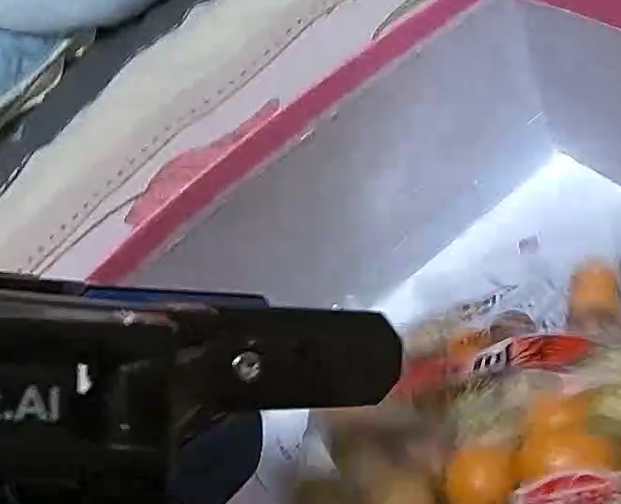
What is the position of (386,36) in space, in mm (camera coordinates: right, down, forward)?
(26, -78, 246)

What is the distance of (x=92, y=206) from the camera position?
52.1 centimetres

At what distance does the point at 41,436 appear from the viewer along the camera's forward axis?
0.073 m

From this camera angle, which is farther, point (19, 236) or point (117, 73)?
point (117, 73)

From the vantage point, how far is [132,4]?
0.692 metres

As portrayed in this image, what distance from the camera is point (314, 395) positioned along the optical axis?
0.396 ft

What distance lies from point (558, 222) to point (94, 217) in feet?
1.135

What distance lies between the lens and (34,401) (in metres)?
0.072

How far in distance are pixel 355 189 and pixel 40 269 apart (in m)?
0.322

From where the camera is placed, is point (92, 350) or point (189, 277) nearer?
point (92, 350)

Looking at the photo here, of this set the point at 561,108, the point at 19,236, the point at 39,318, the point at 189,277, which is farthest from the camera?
the point at 19,236

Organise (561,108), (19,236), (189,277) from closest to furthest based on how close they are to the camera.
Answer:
(189,277) → (561,108) → (19,236)

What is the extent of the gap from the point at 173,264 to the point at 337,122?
7.8 cm

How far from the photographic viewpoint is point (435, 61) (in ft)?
0.859

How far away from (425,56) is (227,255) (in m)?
0.105

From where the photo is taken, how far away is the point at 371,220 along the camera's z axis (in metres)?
0.288

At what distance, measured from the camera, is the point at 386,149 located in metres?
0.273

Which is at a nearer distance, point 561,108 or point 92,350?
point 92,350

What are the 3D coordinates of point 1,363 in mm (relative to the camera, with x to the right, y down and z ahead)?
(-34, 12, 70)

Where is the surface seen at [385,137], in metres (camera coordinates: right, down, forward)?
(0.029, -0.044, 0.270)

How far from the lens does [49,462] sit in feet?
0.241

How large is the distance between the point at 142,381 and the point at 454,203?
0.242 metres

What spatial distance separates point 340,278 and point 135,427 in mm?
217
